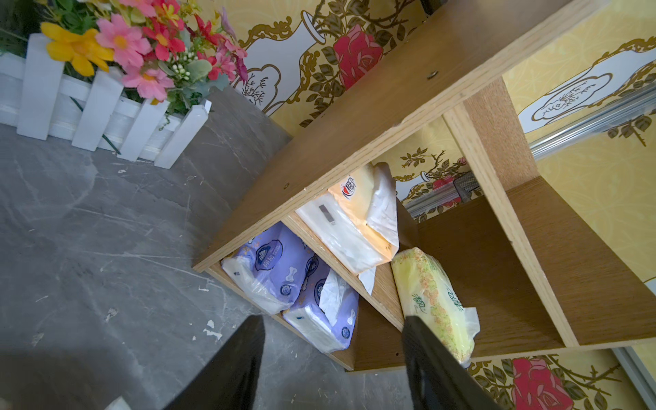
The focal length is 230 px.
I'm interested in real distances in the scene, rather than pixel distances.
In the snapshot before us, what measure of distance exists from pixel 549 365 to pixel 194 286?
2.472ft

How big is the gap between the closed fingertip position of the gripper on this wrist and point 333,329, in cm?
25.8

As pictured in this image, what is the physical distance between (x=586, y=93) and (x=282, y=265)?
86.4 centimetres

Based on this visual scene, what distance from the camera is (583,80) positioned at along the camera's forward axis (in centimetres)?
57.1

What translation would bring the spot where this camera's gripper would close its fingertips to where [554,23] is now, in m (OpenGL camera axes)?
(0.102, 0.125, -0.009)

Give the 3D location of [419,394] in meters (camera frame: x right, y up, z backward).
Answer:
(0.031, -0.064, -0.080)

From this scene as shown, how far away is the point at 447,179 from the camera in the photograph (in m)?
0.819

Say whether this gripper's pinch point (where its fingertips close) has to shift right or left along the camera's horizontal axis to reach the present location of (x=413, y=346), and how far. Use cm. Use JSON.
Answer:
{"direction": "right", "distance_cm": 3.1}

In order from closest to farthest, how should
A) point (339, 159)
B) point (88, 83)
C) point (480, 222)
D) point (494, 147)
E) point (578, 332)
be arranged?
point (339, 159) < point (88, 83) < point (578, 332) < point (494, 147) < point (480, 222)

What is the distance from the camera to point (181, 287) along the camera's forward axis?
0.269 metres

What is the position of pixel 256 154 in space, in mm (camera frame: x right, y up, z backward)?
(-149, 84, -465)

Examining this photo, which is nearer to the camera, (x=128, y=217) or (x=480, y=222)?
(x=128, y=217)

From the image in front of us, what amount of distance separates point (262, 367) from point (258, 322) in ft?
0.901

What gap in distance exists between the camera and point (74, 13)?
6.80 inches

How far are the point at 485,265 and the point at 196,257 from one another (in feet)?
1.394

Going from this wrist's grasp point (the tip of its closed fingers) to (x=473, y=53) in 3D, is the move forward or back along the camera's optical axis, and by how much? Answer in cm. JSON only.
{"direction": "forward", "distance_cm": 3.9}

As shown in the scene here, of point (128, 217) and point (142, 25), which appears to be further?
point (128, 217)

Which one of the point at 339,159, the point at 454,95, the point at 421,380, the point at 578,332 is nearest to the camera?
the point at 421,380

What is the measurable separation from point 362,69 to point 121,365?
584mm

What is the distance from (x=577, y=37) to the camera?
498mm

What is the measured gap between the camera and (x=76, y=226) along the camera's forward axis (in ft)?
0.735

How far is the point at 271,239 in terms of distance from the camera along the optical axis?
1.050ft

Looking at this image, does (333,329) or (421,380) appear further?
(333,329)

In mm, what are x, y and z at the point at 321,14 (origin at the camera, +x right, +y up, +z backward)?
(-16, 330, -437)

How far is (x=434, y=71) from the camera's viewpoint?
15.8cm

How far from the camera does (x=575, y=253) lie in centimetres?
29.8

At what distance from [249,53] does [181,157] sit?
0.270 meters
